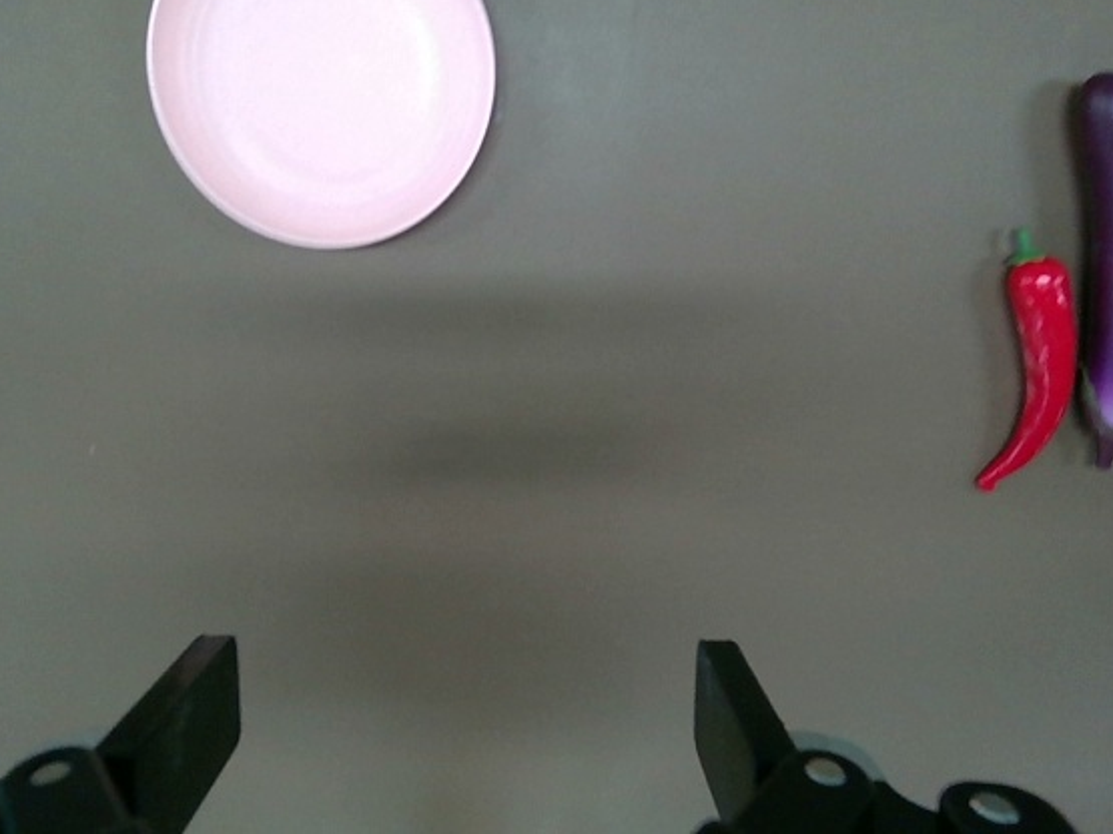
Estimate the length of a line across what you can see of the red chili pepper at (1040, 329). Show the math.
True size: about 13.5 cm
Edge pixels: (1021, 465), (1051, 256)
Size in the image = sqrt((1051 - 1021)^2 + (465 - 256)^2) = 211 px
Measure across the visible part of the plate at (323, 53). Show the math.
True size: about 20.0 cm
Edge pixels: (147, 63), (494, 63)
Size in the image = 494 - 147 = 347 px
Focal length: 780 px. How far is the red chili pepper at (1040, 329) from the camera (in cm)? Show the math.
Distance from the camera = focal length * true size / size in the image = 780 * 13.5 / 211 = 49.9 cm
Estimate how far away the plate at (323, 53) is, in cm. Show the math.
Distance from the camera = focal length * true size / size in the image = 780 * 20.0 / 347 = 45.0 cm
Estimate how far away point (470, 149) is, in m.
0.452
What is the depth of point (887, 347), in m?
0.500
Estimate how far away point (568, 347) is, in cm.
50.1
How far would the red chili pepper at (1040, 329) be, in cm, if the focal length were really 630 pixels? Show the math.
Distance from the camera = focal length * true size / size in the image = 630 * 13.5 / 211 = 40.3 cm
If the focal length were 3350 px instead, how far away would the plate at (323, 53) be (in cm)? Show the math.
Distance from the camera = focal length * true size / size in the image = 3350 * 20.0 / 347 = 193.1 cm
